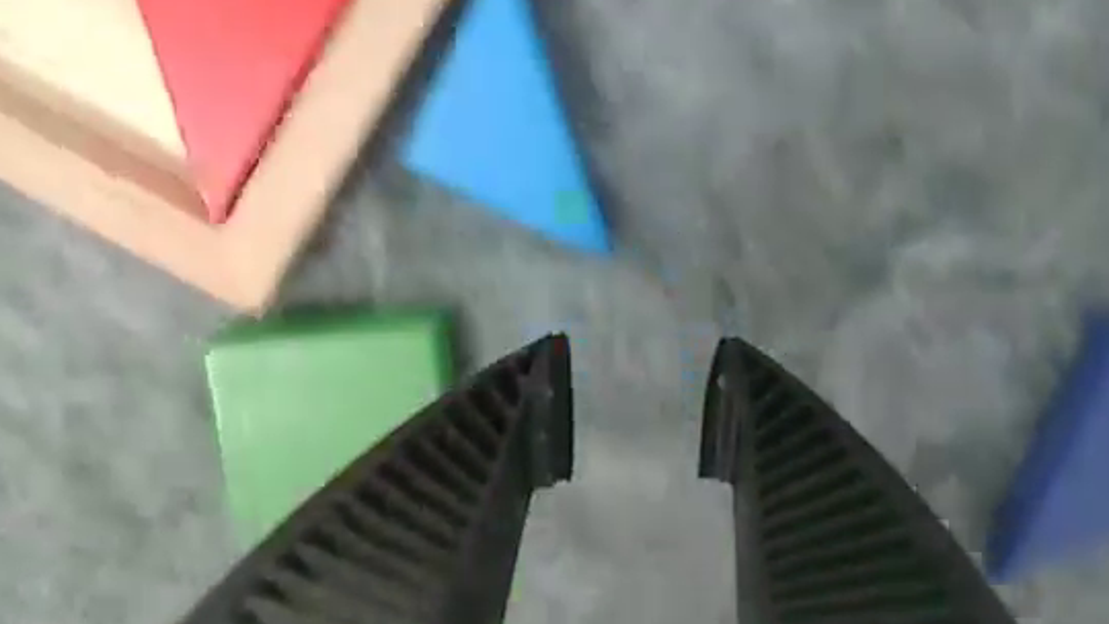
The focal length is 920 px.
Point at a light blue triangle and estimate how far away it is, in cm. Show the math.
Pixel: (489, 132)
Edges: (401, 147), (558, 93)
Size in pixels = √((558 − 401)² + (147 − 93)²) = 166 px
Physical size ≈ 2.4 cm
Distance = focal length × physical size ÷ size in pixels = 920 × 2.4 ÷ 166 = 13.3 cm
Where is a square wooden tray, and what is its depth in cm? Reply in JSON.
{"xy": [111, 173], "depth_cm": 13.3}
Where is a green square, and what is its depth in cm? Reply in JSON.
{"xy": [307, 388], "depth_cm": 14.3}
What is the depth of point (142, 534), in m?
0.155
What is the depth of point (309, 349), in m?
0.141
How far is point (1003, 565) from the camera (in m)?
0.158
